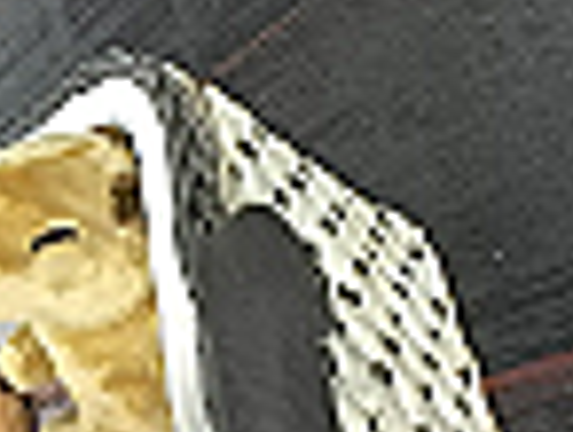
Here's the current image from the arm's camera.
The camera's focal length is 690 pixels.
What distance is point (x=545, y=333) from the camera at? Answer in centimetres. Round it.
48 cm

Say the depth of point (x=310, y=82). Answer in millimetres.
581 mm

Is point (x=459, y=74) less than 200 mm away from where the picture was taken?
no

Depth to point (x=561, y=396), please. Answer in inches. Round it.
19 in

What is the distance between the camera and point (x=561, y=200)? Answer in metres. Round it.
0.49 m

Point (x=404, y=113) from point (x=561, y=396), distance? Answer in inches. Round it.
9 in

